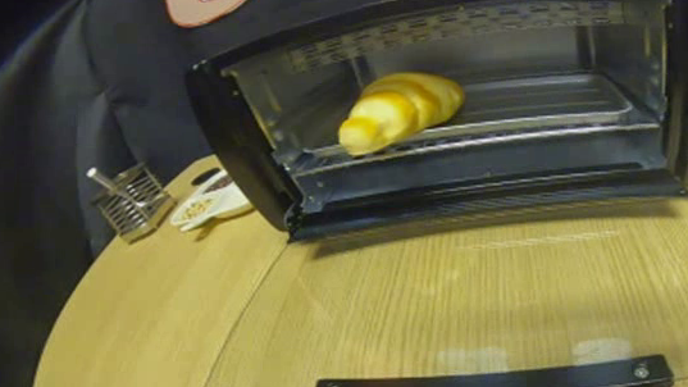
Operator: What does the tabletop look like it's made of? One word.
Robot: Wood
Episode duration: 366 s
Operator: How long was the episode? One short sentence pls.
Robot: The episode lasted 366 s.
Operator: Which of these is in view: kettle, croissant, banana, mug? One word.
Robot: Croissant
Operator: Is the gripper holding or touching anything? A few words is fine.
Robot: No gripper or grasp visible
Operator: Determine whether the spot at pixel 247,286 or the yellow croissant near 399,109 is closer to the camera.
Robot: the yellow croissant near 399,109
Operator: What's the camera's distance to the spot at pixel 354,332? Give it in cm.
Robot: 23.8 centimetres
